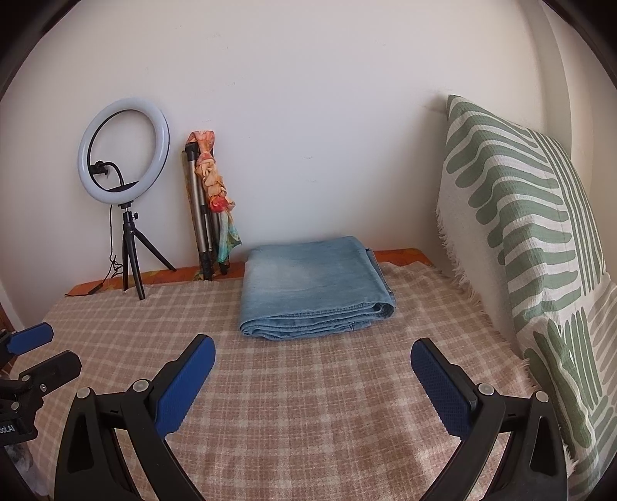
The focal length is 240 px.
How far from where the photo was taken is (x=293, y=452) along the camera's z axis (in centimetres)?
19.4

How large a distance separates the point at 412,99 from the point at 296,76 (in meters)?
0.259

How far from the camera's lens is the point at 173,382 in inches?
2.60

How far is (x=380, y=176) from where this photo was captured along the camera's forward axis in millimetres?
499

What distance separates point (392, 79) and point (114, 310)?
805 mm

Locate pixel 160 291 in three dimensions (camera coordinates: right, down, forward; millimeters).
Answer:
(-341, 59, 459)

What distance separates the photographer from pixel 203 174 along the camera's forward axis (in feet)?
1.305

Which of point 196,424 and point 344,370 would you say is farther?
point 344,370

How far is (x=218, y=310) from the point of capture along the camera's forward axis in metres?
0.407

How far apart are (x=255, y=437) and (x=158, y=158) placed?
52.2 centimetres

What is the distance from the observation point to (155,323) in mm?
369

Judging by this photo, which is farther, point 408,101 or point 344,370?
point 408,101

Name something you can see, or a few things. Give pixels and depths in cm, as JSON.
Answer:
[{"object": "coarse woven checked blanket", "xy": [309, 405], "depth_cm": 24.7}]

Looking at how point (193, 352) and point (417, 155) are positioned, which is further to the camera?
point (417, 155)

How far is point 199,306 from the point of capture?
417 millimetres

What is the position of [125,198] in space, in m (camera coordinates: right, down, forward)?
(-0.407, -0.147, 0.388)

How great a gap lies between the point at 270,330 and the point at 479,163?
0.492 metres

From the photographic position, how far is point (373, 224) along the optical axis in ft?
1.831
